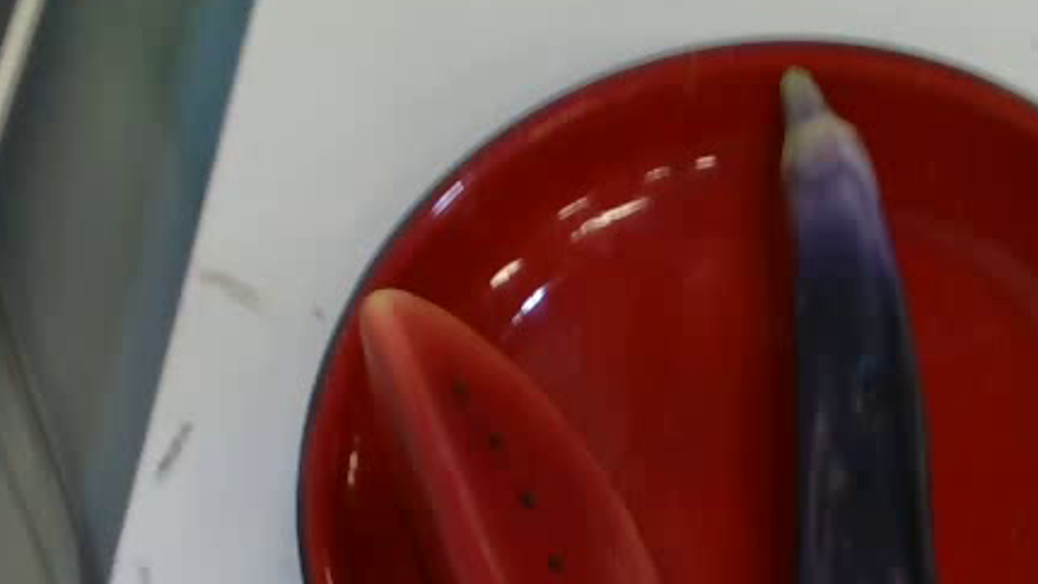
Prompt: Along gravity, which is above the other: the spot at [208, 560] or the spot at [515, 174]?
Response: the spot at [515, 174]

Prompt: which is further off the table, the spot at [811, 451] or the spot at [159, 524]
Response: the spot at [811, 451]

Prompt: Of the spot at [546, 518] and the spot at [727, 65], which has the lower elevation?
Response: the spot at [727, 65]

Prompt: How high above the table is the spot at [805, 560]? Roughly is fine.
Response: ~3 centimetres

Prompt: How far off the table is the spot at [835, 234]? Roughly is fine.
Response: ~4 centimetres

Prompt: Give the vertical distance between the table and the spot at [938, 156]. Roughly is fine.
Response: ~2 centimetres

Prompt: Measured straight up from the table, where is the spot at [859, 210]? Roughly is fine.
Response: ~4 centimetres

